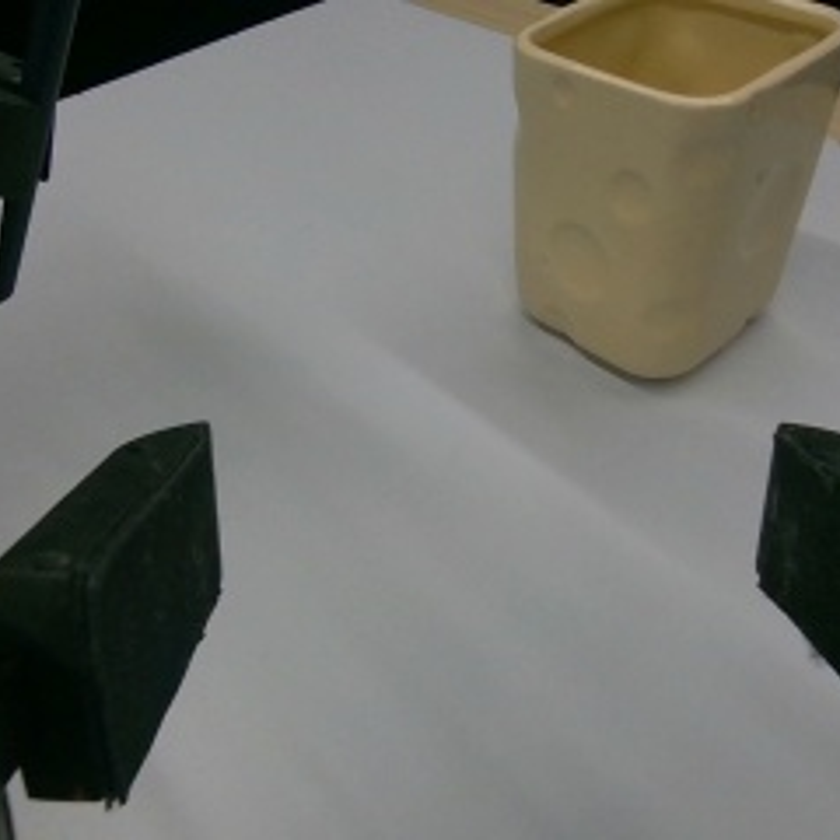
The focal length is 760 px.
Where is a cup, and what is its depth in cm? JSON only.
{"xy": [705, 194], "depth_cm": 21.6}
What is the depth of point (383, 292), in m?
0.335
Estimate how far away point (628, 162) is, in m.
0.220
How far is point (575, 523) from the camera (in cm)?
24.3
